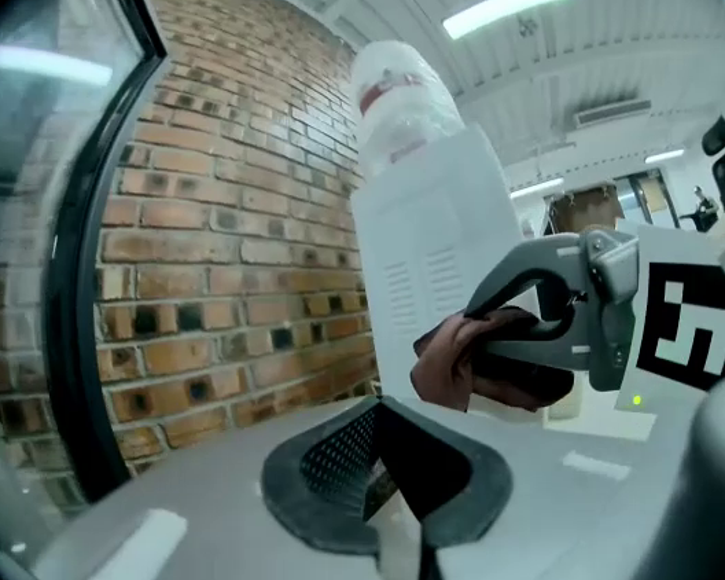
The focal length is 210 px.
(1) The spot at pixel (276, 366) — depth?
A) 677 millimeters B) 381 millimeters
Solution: B
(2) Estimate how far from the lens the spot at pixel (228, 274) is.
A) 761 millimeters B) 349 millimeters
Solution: B
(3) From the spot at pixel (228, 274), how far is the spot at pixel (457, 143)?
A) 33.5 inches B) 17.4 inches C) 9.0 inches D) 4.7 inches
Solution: B
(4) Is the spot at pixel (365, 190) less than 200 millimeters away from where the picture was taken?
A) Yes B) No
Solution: B
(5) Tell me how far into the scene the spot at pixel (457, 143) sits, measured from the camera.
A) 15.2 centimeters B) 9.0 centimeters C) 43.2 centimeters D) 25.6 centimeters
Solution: D
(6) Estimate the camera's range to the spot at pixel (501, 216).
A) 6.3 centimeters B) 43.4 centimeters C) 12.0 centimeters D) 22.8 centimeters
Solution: D
